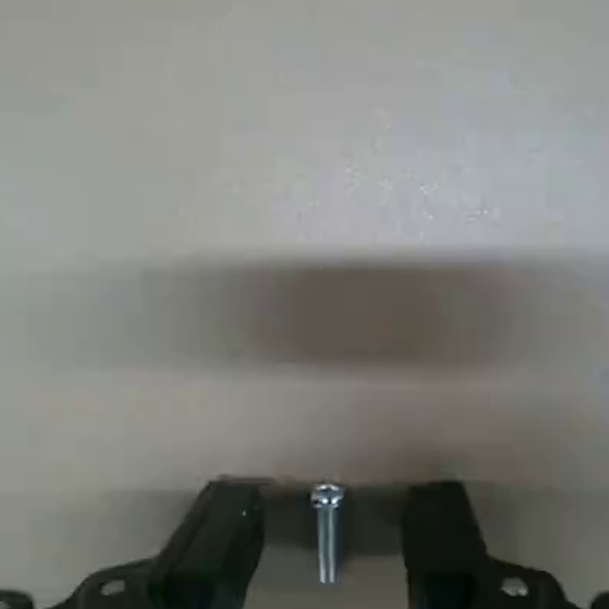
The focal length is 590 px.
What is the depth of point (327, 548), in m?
0.162
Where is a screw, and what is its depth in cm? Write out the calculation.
Pixel: (325, 496)
Edges: (327, 483), (327, 583)
Span in the image = 583 − 483 = 100 px
Actual span ≈ 2.9 cm
Depth = focal length × actual span / span in the image = 590 × 2.9 / 100 = 17.1 cm
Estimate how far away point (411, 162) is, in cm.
15.2
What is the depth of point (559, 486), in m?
0.160
